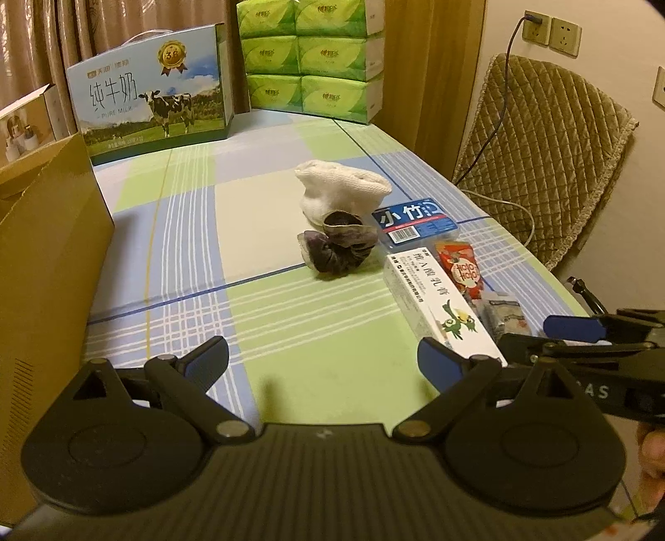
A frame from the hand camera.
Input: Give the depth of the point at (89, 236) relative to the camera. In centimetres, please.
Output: 24.8cm
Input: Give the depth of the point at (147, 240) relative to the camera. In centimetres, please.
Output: 30.2cm
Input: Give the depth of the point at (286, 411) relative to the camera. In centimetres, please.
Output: 18.6cm
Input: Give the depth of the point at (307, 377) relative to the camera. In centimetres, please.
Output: 20.5cm
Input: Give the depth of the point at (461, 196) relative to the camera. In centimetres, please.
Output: 36.8cm
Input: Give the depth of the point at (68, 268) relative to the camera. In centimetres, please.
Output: 20.2cm
